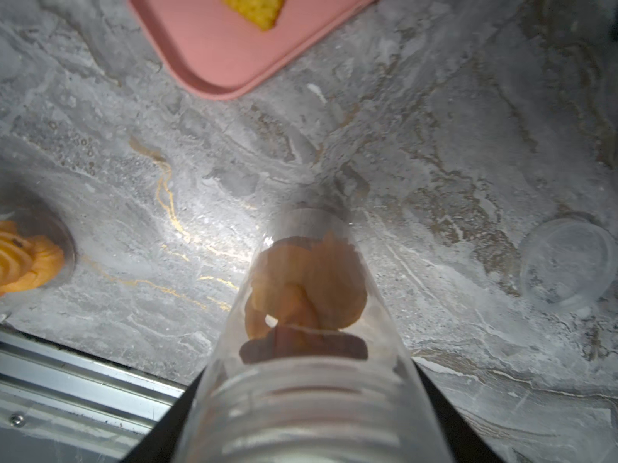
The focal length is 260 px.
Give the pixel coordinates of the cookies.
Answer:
(306, 288)

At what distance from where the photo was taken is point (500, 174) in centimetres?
17.6

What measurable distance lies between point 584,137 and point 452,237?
0.10 metres

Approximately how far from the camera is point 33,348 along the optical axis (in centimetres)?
21.6

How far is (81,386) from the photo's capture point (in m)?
0.22

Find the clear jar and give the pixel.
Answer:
(306,361)

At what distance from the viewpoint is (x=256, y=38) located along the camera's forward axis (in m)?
0.15

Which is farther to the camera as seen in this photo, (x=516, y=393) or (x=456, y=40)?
(x=516, y=393)

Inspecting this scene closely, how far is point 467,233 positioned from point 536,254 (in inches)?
2.20

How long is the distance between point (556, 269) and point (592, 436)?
166 millimetres

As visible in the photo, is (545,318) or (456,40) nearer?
(456,40)

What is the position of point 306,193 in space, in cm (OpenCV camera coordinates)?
(-0.2, -2.5, 18.1)

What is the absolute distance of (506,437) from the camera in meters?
0.23

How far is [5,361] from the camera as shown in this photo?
0.22 metres

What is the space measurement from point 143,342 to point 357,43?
26.0cm

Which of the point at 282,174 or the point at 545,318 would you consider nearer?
the point at 282,174

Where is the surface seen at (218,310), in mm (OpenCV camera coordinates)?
(-71, 58, 206)

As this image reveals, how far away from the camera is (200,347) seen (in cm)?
21.5

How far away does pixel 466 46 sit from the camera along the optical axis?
0.16 meters
